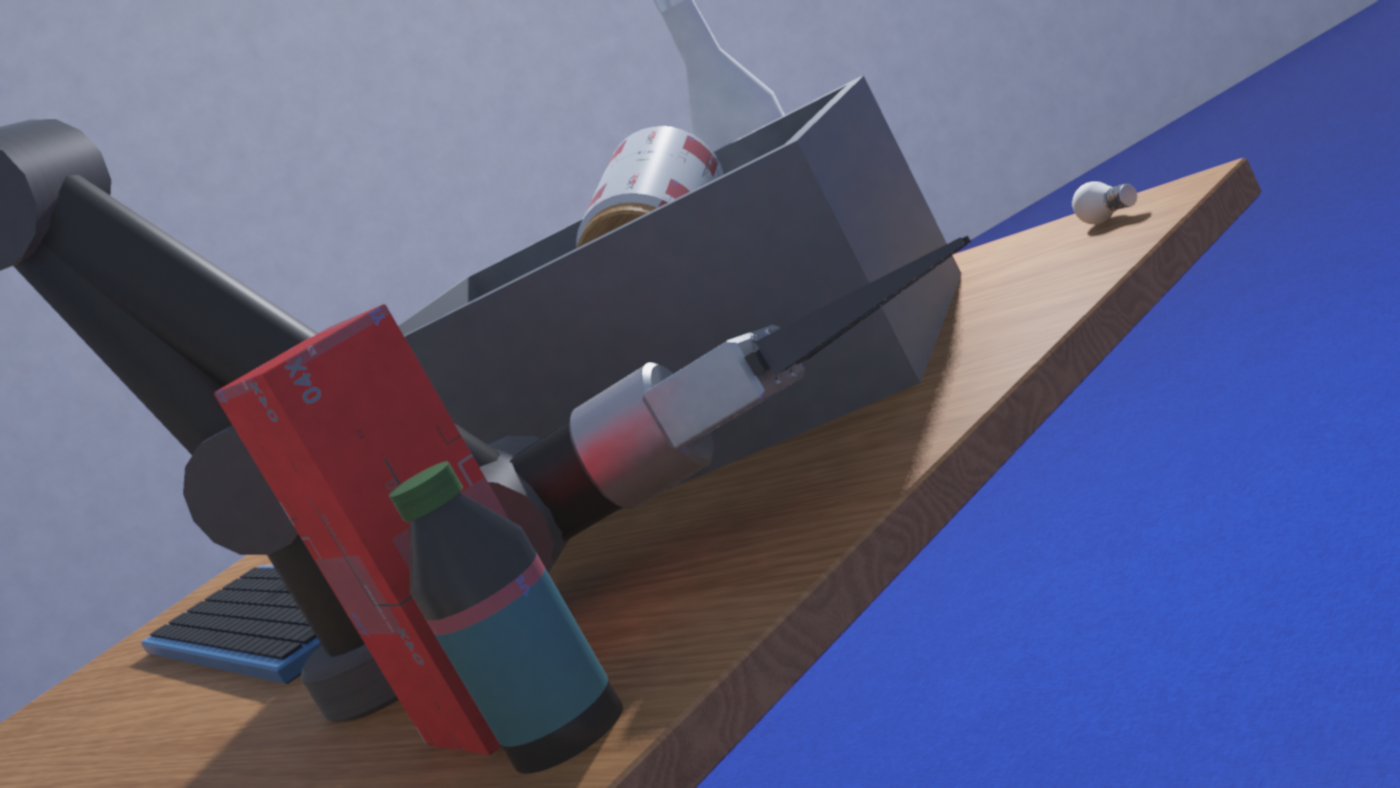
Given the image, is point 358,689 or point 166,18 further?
point 166,18

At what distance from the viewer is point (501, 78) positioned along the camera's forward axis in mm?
4529

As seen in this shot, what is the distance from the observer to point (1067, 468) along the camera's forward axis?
2706 mm

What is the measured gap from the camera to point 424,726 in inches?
32.10

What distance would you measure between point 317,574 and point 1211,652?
4.248ft

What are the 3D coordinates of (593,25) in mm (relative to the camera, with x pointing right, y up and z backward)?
(-304, 1052, -4584)

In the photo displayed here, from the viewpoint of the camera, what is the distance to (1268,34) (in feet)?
16.847

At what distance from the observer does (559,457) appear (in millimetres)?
899

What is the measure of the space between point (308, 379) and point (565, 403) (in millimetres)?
344

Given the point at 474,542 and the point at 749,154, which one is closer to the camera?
the point at 474,542

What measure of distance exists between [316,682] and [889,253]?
455mm

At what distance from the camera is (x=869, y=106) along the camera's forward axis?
1185mm

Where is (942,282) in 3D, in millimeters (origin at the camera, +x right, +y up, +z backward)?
(177, 81, -1170)

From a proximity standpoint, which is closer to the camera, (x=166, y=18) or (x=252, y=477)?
(x=252, y=477)

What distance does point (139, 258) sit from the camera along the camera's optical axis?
90.1cm

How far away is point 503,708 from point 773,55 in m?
4.183

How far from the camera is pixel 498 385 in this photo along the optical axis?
1.080m
